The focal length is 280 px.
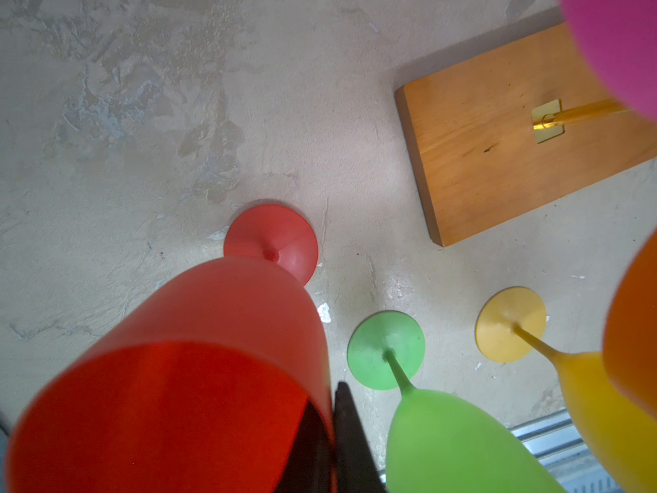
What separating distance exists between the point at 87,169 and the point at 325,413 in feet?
0.767

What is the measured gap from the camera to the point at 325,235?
23.4cm

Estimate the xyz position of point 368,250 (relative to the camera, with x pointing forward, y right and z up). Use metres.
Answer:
(0.242, 0.034, -0.003)

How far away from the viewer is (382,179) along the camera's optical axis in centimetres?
23.0

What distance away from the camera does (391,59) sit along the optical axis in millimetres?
211

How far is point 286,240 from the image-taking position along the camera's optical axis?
226mm

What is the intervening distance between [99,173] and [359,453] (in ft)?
0.784

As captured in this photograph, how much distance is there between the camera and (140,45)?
7.41 inches

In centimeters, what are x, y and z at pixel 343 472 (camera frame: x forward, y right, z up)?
(6.3, 0.3, -4.6)

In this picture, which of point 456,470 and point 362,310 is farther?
point 362,310

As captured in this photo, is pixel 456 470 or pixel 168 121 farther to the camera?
pixel 168 121

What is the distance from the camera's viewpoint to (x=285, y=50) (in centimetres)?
20.0

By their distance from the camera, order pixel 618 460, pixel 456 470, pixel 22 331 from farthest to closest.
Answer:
pixel 22 331 → pixel 618 460 → pixel 456 470

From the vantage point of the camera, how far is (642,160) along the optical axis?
23.5 cm

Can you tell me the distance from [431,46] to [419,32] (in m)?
0.013

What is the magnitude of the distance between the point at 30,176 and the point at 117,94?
0.083 m

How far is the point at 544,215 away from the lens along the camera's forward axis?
0.844 ft
